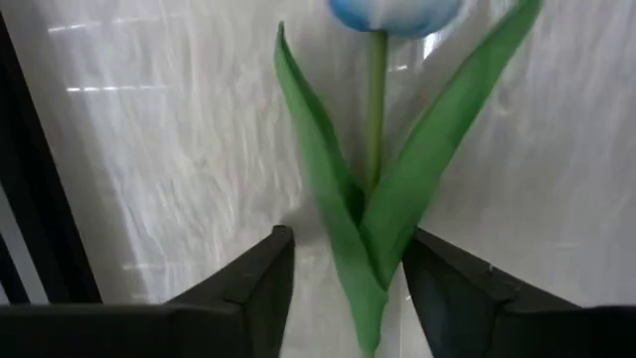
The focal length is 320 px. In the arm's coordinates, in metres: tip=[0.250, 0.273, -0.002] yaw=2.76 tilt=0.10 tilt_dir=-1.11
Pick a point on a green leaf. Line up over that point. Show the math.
Green leaf: at (407, 185)
Where the gripper would land: (350, 238)
Offset right in the image ≈ 0.014 m
Offset up in the image ≈ 0.023 m
Image right, in the arm's axes = (cos(yaw), sin(yaw)) = (cos(2.76), sin(2.76)) = (-0.928, 0.372)
Image up, in the arm's axes = (-sin(yaw), cos(yaw)) = (-0.372, -0.928)
Move = offset right × image right + offset up × image up = 0.014 × (-0.928, 0.372) + 0.023 × (-0.372, -0.928) = (-0.022, -0.016) m
Goal = tip + move = (0.250, 0.273) + (-0.022, -0.016) = (0.228, 0.257) m
Length of the move = √((-0.022)² + (-0.016)²) = 0.027 m
Lined up to begin with (within 0.02 m)? 0.027 ≥ 0.02, so no
